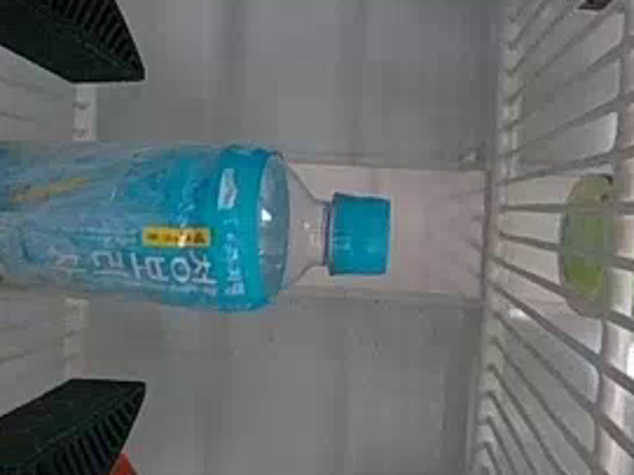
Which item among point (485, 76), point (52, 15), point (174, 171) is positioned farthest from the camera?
point (485, 76)

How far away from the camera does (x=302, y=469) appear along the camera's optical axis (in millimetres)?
362

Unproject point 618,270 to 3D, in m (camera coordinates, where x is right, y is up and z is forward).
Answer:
(0.096, -0.010, 0.158)

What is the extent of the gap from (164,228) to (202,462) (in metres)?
0.261

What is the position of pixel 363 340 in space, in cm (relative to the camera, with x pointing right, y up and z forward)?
(3.3, -7.2, 35.5)

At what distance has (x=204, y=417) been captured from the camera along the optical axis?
1.212ft

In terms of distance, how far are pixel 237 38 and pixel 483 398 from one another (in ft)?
0.959

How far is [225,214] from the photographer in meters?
0.169

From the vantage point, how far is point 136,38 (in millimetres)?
356

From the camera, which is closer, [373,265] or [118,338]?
[373,265]

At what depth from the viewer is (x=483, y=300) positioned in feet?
1.073

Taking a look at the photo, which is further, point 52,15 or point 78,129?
point 78,129

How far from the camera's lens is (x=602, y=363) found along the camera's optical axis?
0.162 meters

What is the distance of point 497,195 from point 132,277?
227 mm

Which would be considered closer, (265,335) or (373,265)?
(373,265)

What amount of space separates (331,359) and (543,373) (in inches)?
5.75

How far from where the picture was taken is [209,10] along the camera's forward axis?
1.154 feet

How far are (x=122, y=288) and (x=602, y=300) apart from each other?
0.551 ft

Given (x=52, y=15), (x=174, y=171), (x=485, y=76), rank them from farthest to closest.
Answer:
1. (x=485, y=76)
2. (x=174, y=171)
3. (x=52, y=15)

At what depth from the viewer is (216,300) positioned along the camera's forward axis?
182mm

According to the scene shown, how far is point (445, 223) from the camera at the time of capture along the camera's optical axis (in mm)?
330

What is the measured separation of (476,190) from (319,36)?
14.9 centimetres

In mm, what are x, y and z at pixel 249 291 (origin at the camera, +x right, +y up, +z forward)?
(-24, -19, 179)
